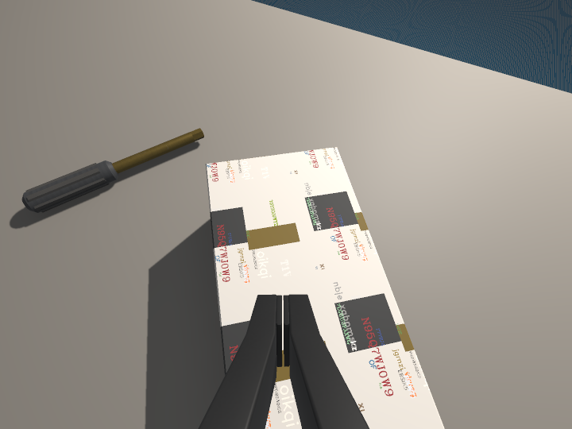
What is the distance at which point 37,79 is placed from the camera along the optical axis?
12.41 inches

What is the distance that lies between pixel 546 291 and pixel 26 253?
0.384 m

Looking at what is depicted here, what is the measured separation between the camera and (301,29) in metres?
0.383

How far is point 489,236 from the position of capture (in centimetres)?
24.2

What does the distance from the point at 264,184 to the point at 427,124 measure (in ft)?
0.695

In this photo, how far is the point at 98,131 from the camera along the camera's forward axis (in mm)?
282

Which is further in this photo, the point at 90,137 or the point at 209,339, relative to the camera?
the point at 90,137

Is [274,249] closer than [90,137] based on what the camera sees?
Yes

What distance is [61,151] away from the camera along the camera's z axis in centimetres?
26.8

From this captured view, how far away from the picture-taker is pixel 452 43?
1.668 meters

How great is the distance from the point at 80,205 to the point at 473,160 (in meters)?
0.348

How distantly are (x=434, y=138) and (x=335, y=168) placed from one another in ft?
0.521

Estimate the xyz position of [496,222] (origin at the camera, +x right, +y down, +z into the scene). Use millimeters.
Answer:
(176, 7, 249)

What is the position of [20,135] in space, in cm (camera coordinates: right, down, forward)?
(-24.5, -7.3, 27.6)

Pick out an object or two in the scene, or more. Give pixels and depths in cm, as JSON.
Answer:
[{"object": "box", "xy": [321, 257], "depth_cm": 16.3}, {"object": "screwdriver", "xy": [96, 175], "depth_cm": 23.8}]

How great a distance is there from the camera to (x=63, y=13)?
1.246ft

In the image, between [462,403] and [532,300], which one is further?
[532,300]

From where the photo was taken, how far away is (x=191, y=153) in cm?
27.3
